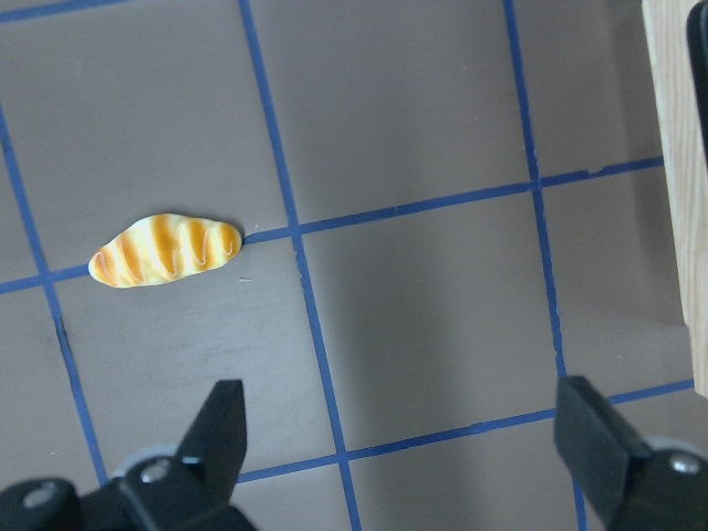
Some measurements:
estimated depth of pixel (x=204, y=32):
465 mm
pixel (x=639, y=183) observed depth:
510 mm
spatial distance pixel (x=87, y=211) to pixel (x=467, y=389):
406 mm
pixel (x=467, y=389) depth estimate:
529 mm
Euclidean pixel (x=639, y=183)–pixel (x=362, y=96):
286 mm
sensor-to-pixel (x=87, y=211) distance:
480 mm
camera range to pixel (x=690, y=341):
534 mm
